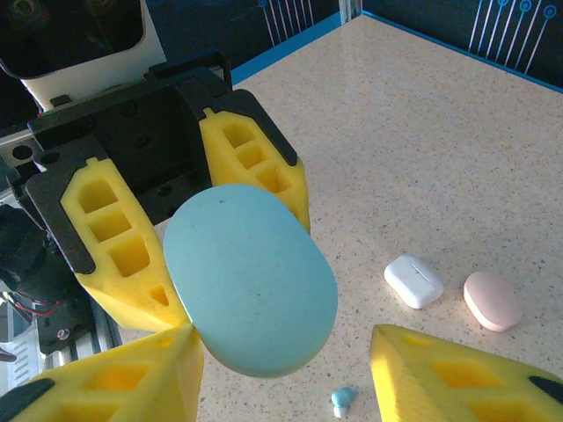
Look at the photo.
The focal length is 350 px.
1. If the image were cropped to keep only x >= width / 2, would the part of the pink case at (492,301) be cut out?
[a] yes
[b] no
b
2. Would the white case at (413,281) appear on the left or right if this photo were shown mirrored?
[a] right
[b] left
b
